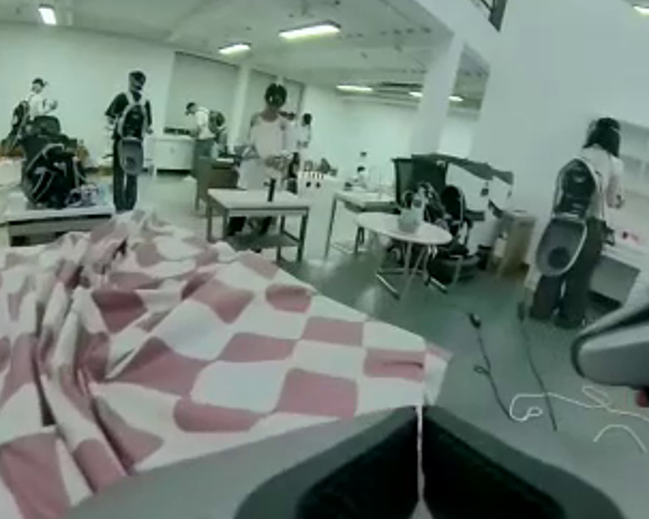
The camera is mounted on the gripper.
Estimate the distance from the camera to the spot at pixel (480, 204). 8.3 feet.
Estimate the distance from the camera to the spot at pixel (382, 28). 12.3 feet.
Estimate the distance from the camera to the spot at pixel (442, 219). 7.3 feet.
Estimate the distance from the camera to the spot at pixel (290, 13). 12.7 feet.
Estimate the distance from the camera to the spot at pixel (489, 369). 5.3 feet.
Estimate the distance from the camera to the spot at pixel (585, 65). 7.6 feet.
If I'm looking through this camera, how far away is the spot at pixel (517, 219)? 9.1 feet.
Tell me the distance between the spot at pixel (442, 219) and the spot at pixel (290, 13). 12.3 feet.
